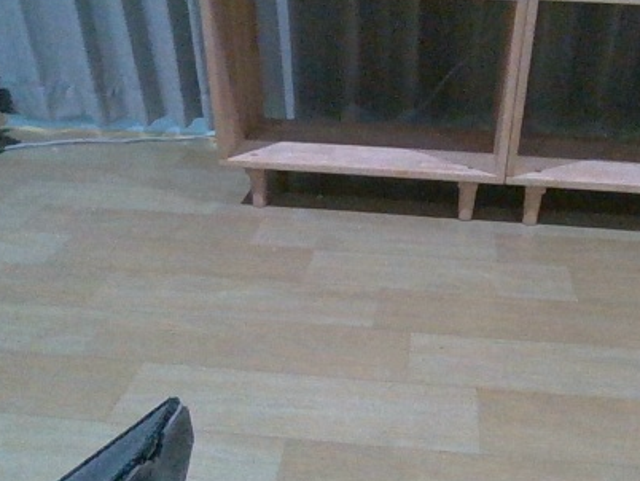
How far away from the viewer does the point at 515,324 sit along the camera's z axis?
0.99 m

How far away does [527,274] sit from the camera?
1120 millimetres

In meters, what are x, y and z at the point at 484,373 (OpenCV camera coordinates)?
(0.238, 0.192, 0.888)

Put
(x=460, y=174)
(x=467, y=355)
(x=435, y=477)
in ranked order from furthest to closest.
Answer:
(x=460, y=174) > (x=467, y=355) > (x=435, y=477)

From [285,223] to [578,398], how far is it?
0.70m

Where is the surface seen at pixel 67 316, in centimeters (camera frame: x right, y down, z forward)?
(-39.8, 12.2, 104.6)

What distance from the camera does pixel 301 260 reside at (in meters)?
1.19

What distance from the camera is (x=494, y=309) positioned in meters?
1.03

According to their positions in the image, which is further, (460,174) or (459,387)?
(460,174)

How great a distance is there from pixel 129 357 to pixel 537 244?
77.1 cm

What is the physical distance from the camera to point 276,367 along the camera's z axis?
0.92 metres

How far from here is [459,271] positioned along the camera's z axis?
1139 mm

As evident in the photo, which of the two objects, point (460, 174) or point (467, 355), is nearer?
point (467, 355)

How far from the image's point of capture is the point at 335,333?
98.5 centimetres

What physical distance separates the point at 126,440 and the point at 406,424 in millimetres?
766

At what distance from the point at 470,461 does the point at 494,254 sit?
52.7 cm

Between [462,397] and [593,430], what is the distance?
17.7 centimetres

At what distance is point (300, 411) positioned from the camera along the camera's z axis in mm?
836

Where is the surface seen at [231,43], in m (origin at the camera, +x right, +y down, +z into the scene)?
(-0.175, -0.397, 1.351)

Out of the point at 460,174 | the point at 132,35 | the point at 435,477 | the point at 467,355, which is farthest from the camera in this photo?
the point at 132,35

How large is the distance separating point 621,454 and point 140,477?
810 mm

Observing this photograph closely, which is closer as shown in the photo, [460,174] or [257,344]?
[257,344]

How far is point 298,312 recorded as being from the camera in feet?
3.40
